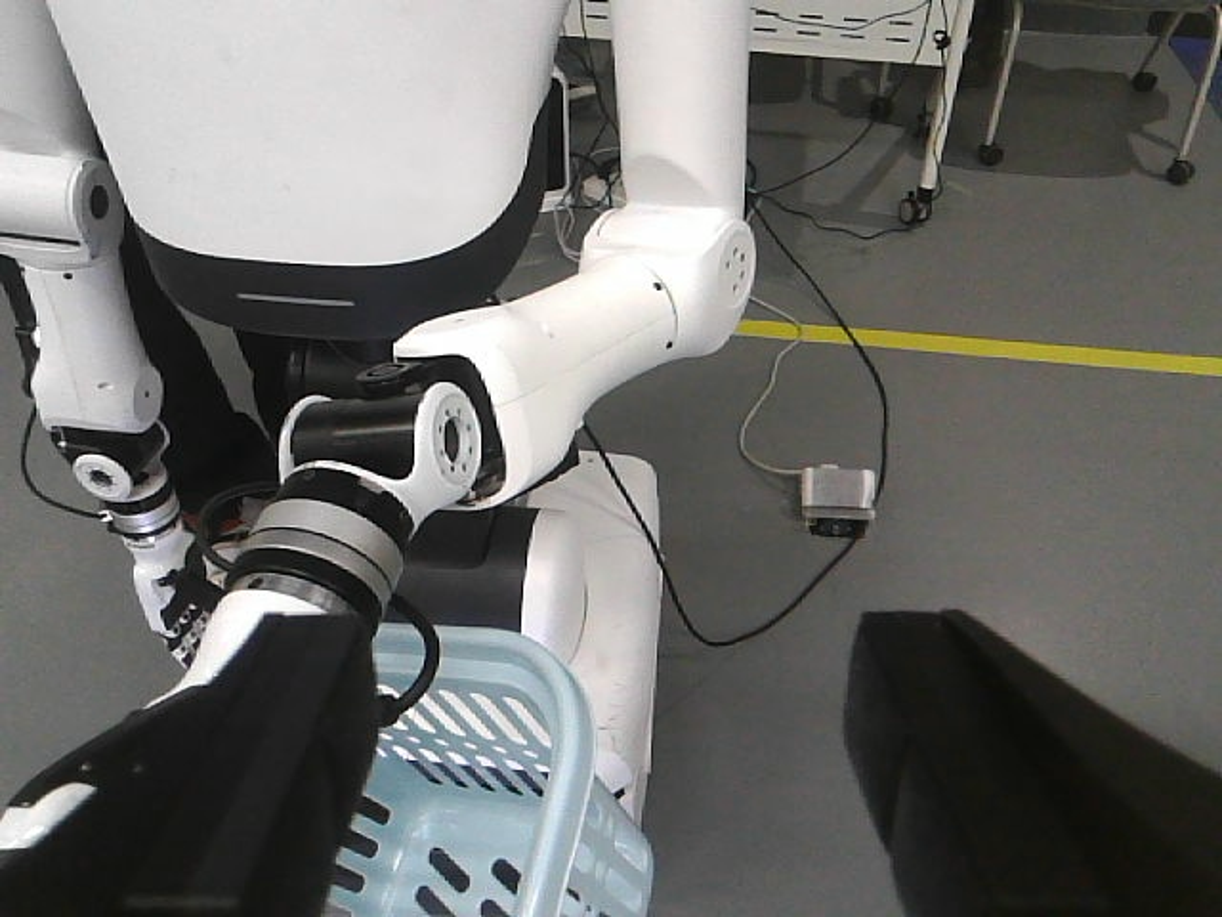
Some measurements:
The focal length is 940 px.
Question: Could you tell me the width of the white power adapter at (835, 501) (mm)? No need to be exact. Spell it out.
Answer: one hundred fifteen millimetres

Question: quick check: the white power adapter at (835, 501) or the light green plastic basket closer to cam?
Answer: the light green plastic basket

